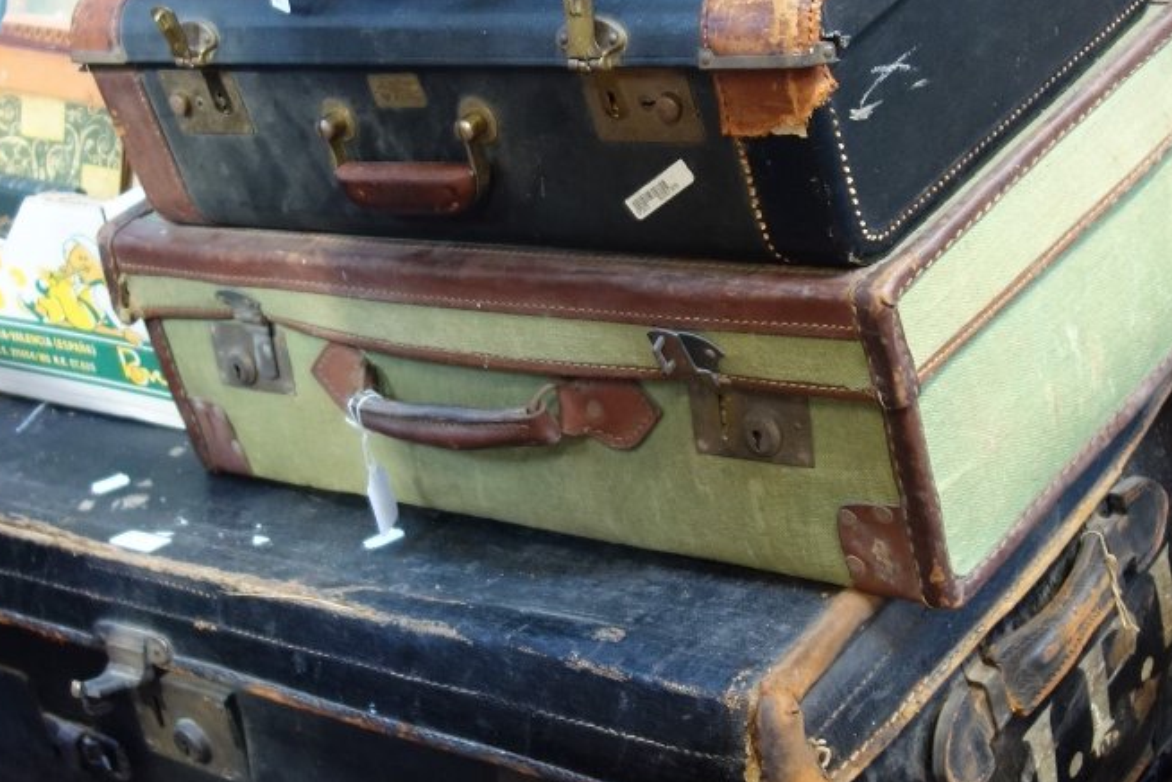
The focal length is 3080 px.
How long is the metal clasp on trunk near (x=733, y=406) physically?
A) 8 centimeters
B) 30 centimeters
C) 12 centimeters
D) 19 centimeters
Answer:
C)
